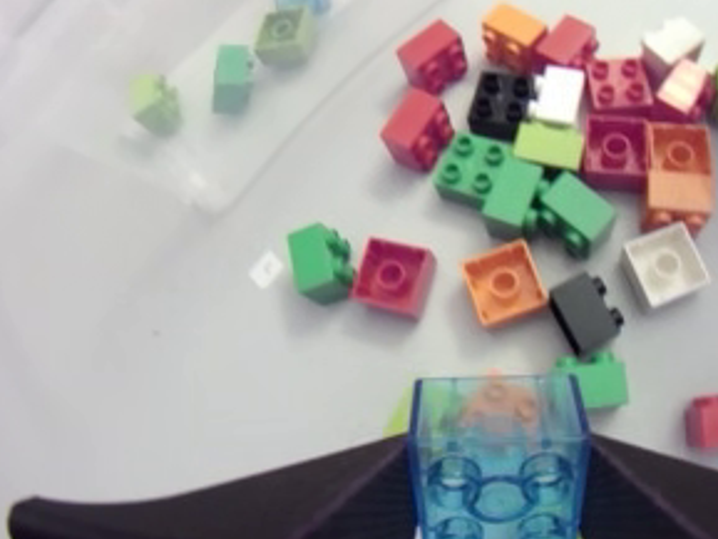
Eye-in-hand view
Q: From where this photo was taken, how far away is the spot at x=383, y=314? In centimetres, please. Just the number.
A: 28.6
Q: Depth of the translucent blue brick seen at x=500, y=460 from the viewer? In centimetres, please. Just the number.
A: 9.1
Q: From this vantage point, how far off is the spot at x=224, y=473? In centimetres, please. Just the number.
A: 29.4
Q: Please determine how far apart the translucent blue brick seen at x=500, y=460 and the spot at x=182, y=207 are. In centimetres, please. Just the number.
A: 30.0
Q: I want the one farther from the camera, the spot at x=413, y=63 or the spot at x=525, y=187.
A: spot at x=413, y=63
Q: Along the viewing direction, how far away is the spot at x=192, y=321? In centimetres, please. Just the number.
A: 32.4
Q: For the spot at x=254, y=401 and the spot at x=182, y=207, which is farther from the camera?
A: spot at x=182, y=207
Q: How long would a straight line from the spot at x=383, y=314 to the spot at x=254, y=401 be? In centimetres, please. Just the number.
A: 8.6
